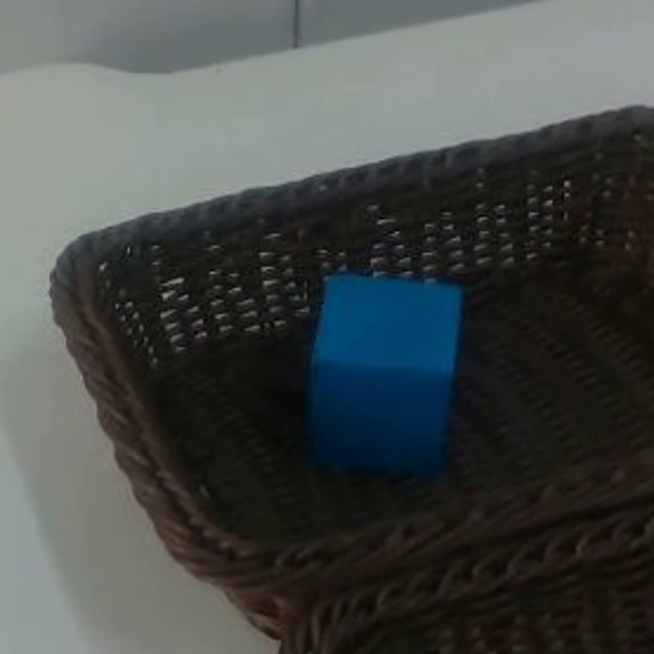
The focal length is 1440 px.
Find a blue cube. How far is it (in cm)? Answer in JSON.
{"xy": [386, 343], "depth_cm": 50.4}
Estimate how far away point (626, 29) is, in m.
0.78
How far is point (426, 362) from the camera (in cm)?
49.7
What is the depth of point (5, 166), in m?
0.70
